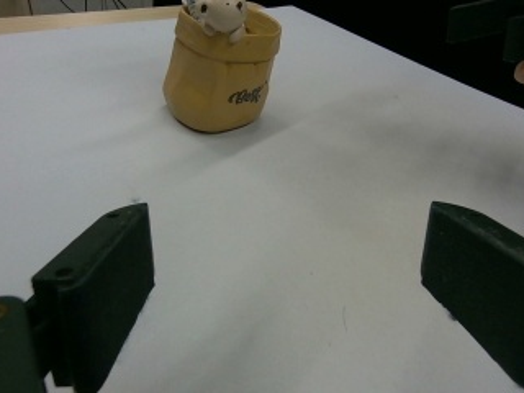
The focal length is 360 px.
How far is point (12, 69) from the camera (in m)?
0.292
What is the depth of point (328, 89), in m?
0.397
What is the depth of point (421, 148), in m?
0.340
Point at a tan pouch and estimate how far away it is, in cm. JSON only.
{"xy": [218, 72], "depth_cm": 24.8}
